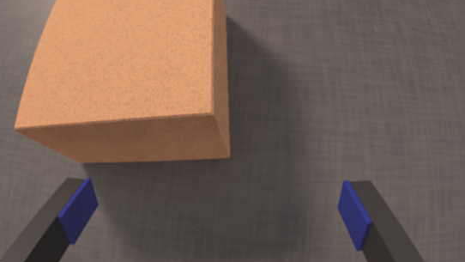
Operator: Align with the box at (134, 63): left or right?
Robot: left
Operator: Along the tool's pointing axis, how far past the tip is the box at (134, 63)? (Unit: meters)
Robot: 0.026 meters
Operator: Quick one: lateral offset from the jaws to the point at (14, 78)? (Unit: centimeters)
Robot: 20.4 centimeters left
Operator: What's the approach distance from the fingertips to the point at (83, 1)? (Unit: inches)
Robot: 2.4 inches
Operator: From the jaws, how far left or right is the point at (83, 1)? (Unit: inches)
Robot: 3.2 inches left
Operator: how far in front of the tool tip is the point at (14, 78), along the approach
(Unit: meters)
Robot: 0.117 meters
